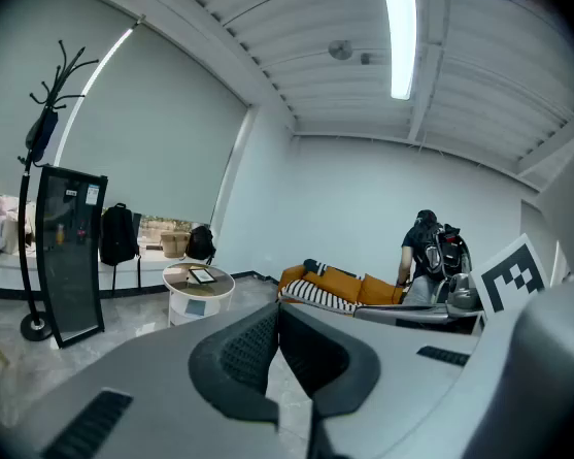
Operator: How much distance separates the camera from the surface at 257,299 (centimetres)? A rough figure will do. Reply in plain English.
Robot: I'd estimate 206 centimetres.
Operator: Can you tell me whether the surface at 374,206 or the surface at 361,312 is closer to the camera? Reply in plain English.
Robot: Should be the surface at 361,312.
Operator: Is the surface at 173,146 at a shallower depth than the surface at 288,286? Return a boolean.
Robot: true
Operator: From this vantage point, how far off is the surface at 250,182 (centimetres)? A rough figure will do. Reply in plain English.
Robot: It's roughly 227 centimetres from the lens.
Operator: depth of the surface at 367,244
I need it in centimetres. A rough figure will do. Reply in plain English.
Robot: About 222 centimetres from the camera.
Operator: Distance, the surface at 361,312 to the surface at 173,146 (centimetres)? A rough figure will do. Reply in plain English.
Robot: About 204 centimetres apart.
